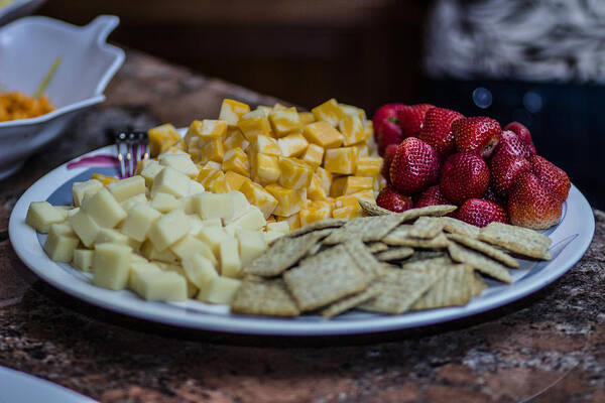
The nearer to the camera, of the toasted cracker at pixel [325, 279] and the pile of yellow cheese cube at pixel [282, 157], is the toasted cracker.
The toasted cracker at pixel [325, 279] lies at a distance from the square cracker at pixel [365, 229] of about 5.5 cm.
The camera's distance to the pile of white cheese cube at pixel [157, 235] comes out to 55.9 cm.
The segment joining the pile of yellow cheese cube at pixel [282, 157] and the pile of strawberry at pixel [466, 166] has a length of 12.6 cm.
Taking depth into account, the pile of cracker at pixel [382, 263] and the pile of white cheese cube at pixel [157, 235] are 13.1 cm apart.
Seen from the camera, the pile of strawberry at pixel [466, 166] lies at a depth of 63.7 cm.
From the lens, the spot at [442, 153] is about 68.2 cm away.
